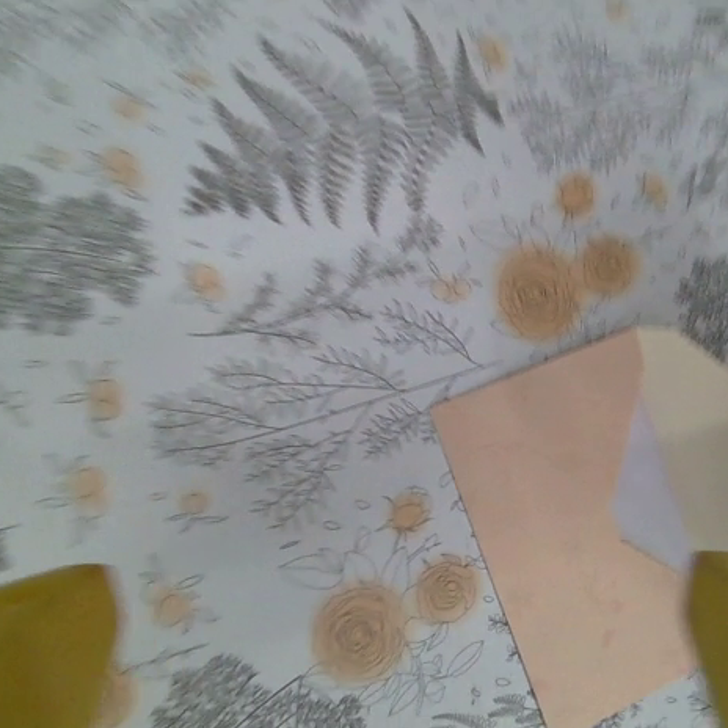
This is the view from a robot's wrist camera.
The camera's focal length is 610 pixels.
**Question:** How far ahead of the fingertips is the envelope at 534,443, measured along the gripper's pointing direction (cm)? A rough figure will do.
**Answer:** about 17 cm

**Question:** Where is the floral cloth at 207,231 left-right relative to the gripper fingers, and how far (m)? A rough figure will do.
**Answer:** left 0.08 m

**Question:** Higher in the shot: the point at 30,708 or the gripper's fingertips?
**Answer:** the gripper's fingertips

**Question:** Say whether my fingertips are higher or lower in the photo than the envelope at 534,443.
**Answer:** lower

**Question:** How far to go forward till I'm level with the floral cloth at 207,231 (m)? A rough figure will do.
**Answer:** about 0.19 m

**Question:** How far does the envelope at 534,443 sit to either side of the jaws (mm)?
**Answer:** right 67 mm

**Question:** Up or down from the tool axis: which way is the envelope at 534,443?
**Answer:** down

